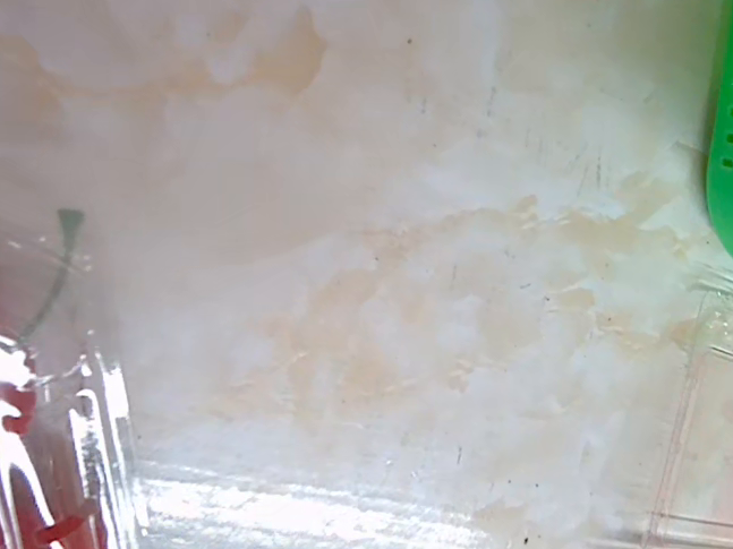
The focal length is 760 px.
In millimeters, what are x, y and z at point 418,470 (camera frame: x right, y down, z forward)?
(17, 54, 231)

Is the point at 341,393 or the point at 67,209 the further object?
the point at 341,393

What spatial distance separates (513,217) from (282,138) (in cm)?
6.9

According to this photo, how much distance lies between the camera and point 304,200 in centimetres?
20.2

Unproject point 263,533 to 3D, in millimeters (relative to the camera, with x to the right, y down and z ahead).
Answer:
(-25, 66, 221)

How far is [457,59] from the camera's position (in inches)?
8.05

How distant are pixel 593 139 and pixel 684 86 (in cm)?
3.8

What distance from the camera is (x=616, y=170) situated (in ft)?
0.74

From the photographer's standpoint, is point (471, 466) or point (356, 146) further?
point (471, 466)

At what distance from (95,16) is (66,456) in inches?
3.78

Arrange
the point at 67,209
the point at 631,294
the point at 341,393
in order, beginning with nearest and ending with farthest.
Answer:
the point at 67,209 → the point at 341,393 → the point at 631,294

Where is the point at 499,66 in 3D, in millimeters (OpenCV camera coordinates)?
(38, -55, 208)

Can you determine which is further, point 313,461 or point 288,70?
point 313,461

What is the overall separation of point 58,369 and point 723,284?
20.3 cm

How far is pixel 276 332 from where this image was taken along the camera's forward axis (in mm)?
208

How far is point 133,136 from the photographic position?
18.8 cm

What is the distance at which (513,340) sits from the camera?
230 mm

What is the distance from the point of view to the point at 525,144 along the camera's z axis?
8.51 inches

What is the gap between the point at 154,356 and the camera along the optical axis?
0.20 metres

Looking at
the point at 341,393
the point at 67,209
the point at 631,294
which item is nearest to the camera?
the point at 67,209

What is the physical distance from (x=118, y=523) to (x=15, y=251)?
0.222 feet

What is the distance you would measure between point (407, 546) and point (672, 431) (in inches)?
3.99

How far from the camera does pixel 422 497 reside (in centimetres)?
23.4
